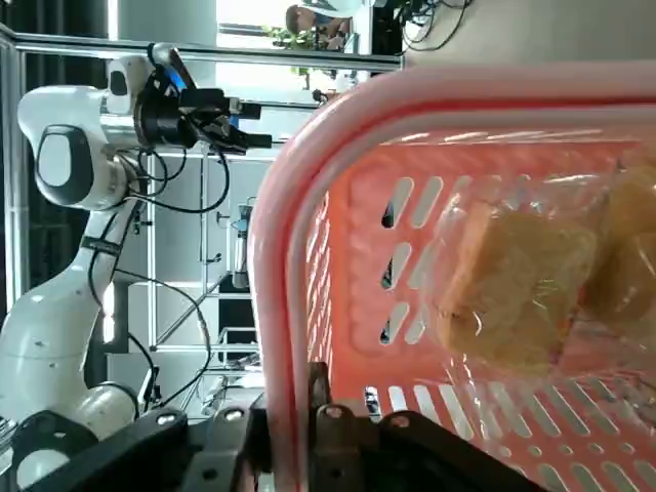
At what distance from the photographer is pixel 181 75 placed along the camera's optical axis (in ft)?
1.880

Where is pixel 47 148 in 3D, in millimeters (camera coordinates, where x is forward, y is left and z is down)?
(527, 377, -133)

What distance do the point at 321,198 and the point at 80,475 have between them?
0.081m

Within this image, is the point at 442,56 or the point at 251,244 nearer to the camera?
the point at 251,244

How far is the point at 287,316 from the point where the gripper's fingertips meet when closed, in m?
0.068

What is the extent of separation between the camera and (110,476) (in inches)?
3.45

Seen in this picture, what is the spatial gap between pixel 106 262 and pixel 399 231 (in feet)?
1.873

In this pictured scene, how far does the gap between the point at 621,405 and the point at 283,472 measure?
8.54 inches

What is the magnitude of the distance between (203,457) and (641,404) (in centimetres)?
25.3

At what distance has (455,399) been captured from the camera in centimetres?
23.7

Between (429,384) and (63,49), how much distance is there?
1329 mm

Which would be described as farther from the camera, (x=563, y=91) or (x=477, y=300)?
(x=477, y=300)

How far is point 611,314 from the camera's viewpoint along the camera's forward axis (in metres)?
0.239

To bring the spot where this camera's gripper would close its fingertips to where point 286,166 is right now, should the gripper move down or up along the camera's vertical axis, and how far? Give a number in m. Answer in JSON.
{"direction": "up", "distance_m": 0.073}

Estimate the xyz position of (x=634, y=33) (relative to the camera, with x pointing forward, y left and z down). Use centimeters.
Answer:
(38.4, -29.6, -20.8)

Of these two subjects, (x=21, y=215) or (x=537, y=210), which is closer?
(x=537, y=210)

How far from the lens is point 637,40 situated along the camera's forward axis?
0.381m

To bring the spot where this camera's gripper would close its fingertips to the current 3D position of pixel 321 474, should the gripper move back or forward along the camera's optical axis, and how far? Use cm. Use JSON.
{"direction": "back", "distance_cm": 7.2}

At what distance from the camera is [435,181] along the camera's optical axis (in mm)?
232

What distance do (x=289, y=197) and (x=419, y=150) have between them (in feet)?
0.510

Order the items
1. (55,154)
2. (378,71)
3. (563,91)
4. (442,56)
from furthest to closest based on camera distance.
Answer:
(378,71) → (442,56) → (55,154) → (563,91)

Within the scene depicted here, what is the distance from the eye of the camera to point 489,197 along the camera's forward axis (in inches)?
9.09

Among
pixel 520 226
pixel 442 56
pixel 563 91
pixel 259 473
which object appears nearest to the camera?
pixel 563 91

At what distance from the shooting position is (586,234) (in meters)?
0.224

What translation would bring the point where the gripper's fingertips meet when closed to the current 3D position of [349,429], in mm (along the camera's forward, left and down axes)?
(-56, -13, -9)

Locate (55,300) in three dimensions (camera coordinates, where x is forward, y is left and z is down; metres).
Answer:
(0.565, 0.392, 0.076)

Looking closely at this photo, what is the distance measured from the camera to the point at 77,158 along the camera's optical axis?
1.738 ft
